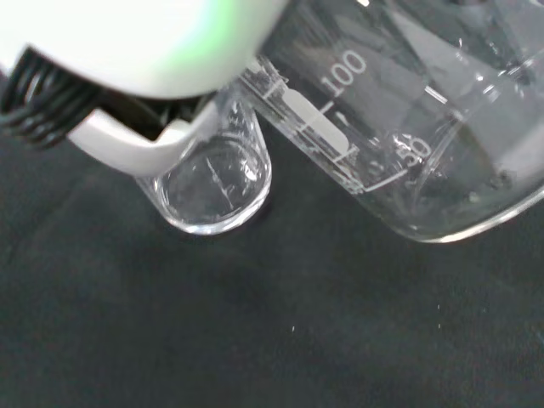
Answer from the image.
Input: Please tell me the depth of the spot at column 1, row 150 as seen from the camera.
Output: Close to 12.6 inches.
Input: Please tell me the depth of the spot at column 82, row 180 as seen from the camera.
Output: Close to 11.6 inches.
Input: Please tell me the depth of the spot at column 235, row 328 as seen from the camera.
Output: Close to 9.1 inches.
Input: Please tell me the depth of the spot at column 295, row 230 as seen from the camera.
Output: Close to 9.9 inches.
Input: Please tell me the depth of the spot at column 472, row 309 as seen from the camera.
Output: Close to 8.5 inches.
Input: Please tell me the depth of the spot at column 498, row 346 as seen from the camera.
Output: Close to 8.1 inches.
Input: How far back from the lens is the spot at column 158, row 233?
Output: I'd say 10.4 inches.
Input: Distance between the spot at column 158, row 233 and the spot at column 295, row 230 please
Output: I'd say 2.8 inches.
